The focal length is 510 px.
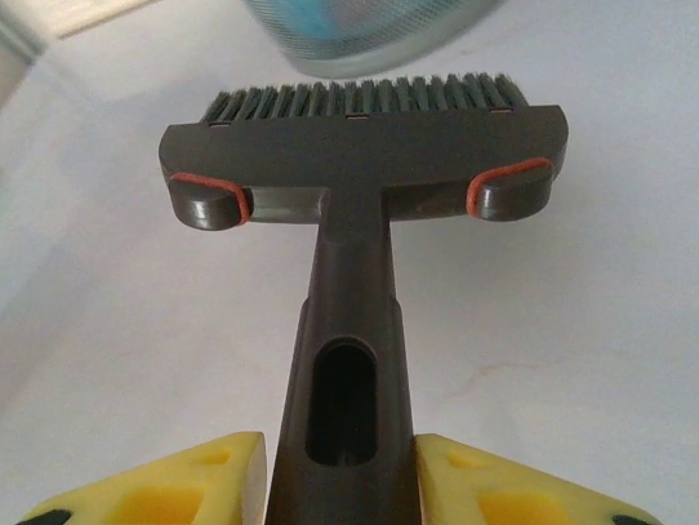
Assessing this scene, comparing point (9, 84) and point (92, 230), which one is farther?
point (9, 84)

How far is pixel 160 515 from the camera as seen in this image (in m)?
0.072

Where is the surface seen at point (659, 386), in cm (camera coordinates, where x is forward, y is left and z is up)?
(18.5, -11.2, -4.5)

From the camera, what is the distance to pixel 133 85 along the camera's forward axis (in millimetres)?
528

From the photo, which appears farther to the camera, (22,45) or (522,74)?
(22,45)

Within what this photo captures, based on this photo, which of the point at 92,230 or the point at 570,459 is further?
the point at 92,230

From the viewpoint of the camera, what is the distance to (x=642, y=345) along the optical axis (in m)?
0.194

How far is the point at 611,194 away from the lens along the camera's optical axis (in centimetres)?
23.2

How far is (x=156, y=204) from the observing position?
0.391 metres

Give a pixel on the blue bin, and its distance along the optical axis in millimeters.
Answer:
(373, 19), 317 millimeters

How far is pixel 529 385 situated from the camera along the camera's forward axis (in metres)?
0.204

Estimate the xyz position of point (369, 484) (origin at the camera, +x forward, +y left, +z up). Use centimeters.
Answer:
(7.4, -0.3, -3.3)

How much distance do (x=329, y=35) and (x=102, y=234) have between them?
0.236m

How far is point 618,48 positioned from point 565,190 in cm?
9.4

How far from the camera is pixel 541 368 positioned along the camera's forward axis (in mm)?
206

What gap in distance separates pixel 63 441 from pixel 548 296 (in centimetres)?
29.0

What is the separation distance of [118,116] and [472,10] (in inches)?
14.20

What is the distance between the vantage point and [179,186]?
0.159 m
